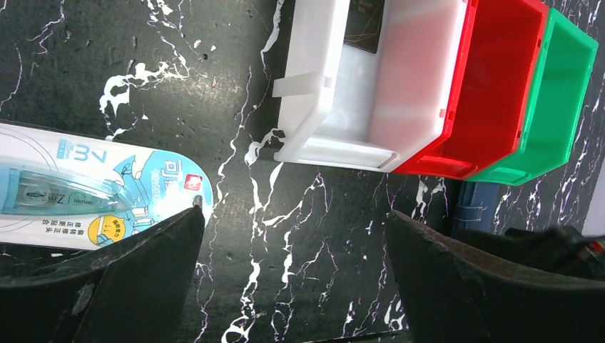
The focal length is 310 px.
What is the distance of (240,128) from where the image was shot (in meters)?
0.25

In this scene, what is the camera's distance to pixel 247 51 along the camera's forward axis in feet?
0.79

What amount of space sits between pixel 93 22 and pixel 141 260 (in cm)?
17.7

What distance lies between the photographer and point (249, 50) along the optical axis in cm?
24.1

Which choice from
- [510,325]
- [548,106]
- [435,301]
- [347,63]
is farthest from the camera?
[548,106]

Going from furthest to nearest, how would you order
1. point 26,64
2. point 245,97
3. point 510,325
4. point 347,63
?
point 347,63 → point 245,97 → point 26,64 → point 510,325

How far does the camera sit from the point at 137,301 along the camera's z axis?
88mm

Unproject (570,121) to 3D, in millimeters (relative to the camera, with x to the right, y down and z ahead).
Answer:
(323, -63, 360)

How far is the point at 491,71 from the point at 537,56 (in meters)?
0.04

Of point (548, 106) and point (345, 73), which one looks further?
point (548, 106)

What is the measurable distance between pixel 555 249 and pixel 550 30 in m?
0.21

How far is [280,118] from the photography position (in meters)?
0.26

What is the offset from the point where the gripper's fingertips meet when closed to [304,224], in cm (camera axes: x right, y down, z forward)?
(1.0, 3.0, 14.7)

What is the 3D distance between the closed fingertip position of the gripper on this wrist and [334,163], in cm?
11.8

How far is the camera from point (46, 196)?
0.600ft

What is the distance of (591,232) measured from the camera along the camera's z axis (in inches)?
25.75

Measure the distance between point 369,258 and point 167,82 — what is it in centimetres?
26.8

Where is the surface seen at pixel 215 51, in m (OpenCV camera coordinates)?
(-0.061, -0.091, 0.229)

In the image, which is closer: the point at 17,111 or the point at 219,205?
the point at 17,111

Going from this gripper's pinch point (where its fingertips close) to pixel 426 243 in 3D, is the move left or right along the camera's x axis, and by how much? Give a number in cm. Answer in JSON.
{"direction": "right", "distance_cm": 4.5}

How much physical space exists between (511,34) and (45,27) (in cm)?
39.0

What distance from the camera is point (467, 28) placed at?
0.24 metres

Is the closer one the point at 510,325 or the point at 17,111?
the point at 510,325

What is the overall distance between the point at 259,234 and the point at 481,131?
0.26 m

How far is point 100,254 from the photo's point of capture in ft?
0.28

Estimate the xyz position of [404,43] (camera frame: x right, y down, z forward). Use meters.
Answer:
(0.097, -0.118, 0.276)

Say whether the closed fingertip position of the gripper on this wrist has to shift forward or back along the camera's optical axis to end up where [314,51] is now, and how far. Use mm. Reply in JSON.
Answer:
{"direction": "forward", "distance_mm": 54}
